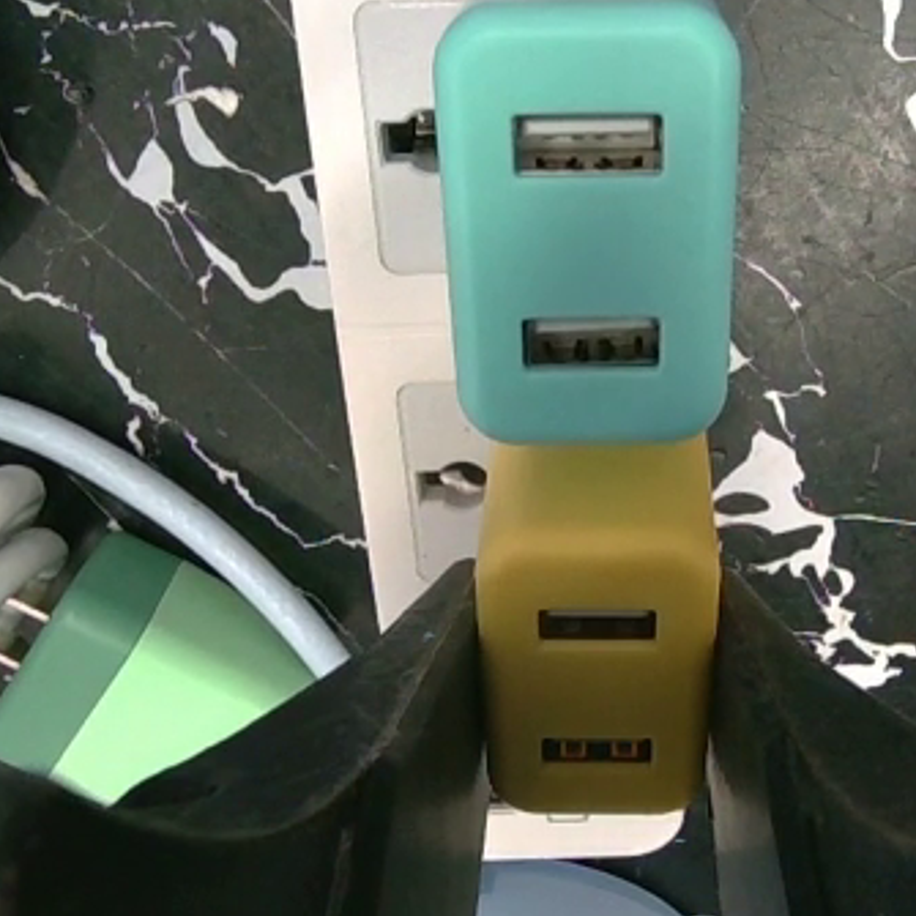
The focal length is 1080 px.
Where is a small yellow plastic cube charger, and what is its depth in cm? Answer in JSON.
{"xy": [597, 572], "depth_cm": 11.1}
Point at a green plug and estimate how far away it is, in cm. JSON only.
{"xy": [154, 665], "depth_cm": 17.6}
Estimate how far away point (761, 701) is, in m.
0.093
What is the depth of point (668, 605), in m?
0.112
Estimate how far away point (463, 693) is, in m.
0.095
